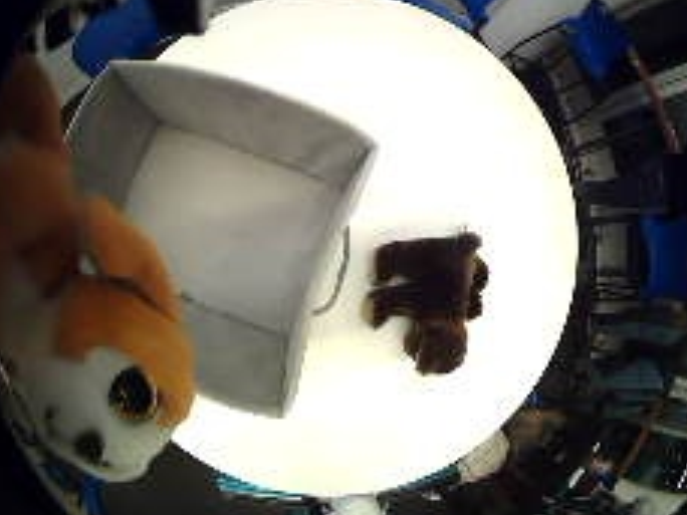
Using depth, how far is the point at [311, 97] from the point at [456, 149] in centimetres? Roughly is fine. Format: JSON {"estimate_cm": 26}
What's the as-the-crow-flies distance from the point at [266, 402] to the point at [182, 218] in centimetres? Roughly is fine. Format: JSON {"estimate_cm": 26}
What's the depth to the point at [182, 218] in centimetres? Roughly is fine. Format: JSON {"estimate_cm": 28}
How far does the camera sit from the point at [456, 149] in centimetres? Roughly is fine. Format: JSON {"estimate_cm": 34}
